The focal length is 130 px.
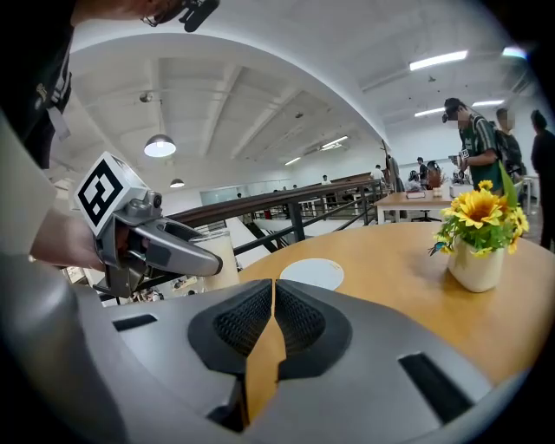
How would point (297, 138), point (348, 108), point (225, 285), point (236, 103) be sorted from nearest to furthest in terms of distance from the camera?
point (225, 285) → point (348, 108) → point (236, 103) → point (297, 138)

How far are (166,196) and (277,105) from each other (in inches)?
210.75

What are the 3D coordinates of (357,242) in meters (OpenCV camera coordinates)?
(0.289, 0.086, 0.422)

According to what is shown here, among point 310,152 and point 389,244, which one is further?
point 310,152

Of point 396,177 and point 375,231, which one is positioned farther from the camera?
point 396,177

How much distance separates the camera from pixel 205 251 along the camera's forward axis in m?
0.134

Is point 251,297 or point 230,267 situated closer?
point 251,297

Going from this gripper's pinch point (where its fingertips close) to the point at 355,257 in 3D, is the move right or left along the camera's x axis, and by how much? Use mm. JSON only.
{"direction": "right", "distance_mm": 235}

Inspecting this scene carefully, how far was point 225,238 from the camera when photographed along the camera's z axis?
16.0cm

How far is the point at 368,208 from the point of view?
5.458 feet

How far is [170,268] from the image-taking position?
108mm

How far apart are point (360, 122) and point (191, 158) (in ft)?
20.067

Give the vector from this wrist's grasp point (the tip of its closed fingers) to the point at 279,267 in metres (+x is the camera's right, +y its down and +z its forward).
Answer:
(0.017, 0.099, 0.284)

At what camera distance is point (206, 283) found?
0.457 feet

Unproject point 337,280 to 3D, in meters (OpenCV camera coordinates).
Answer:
(0.134, 0.137, 0.258)

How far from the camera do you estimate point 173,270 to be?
0.361 feet

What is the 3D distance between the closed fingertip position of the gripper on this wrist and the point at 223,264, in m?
0.070

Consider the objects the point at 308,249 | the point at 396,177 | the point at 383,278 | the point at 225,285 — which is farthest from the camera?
the point at 396,177

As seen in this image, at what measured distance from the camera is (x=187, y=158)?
4.780m

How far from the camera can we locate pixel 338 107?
5.013 feet

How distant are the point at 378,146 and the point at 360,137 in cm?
90.2

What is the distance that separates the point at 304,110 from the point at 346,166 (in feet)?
10.628

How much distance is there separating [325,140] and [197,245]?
6431 millimetres

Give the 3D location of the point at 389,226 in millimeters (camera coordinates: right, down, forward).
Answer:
(498, 38, 474)

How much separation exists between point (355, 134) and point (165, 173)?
27.595 ft

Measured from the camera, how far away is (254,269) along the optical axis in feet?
1.350

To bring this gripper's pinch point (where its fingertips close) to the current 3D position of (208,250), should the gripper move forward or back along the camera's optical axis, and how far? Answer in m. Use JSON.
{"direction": "forward", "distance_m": 0.035}
